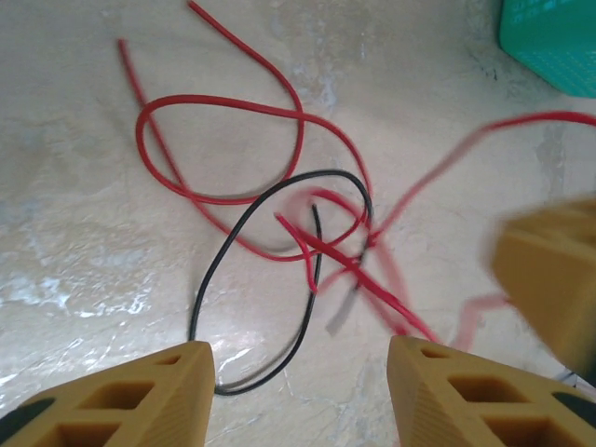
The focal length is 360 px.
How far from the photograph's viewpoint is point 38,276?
149mm

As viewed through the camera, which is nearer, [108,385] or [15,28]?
[108,385]

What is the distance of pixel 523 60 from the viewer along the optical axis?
35.3 centimetres

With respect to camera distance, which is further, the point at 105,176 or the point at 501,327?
the point at 501,327

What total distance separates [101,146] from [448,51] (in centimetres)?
27.5

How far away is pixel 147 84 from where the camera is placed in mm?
165

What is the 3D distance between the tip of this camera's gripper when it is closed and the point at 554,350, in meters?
0.074

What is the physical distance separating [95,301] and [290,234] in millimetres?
110

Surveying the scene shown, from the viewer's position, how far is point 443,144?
0.308 m

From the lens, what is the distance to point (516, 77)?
372mm

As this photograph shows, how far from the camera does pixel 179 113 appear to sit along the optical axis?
17.5 centimetres

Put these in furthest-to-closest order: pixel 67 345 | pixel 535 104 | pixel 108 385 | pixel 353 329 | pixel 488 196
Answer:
pixel 535 104, pixel 488 196, pixel 353 329, pixel 67 345, pixel 108 385

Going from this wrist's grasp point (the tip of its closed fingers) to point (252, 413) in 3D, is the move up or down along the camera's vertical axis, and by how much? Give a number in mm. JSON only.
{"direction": "down", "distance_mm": 85}

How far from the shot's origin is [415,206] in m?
0.295

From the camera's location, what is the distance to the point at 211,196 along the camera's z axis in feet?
0.624

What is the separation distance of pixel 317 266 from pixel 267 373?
0.074 meters

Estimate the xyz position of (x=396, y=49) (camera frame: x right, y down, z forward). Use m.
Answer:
(0.073, -0.123, 0.260)

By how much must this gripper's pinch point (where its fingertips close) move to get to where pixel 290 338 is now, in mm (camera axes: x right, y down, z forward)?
(-4, 41, 140)

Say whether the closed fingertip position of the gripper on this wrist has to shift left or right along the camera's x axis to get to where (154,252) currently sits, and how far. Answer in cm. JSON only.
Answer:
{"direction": "left", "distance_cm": 6.9}

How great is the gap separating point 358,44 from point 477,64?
152 millimetres

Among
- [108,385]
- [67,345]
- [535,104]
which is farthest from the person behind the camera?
[535,104]

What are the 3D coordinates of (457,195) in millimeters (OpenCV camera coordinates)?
(150, -24, 331)

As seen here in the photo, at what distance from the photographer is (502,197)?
15.15 inches

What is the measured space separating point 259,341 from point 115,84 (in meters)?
0.157

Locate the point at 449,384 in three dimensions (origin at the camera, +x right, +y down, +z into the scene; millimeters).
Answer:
(29, 31, 68)
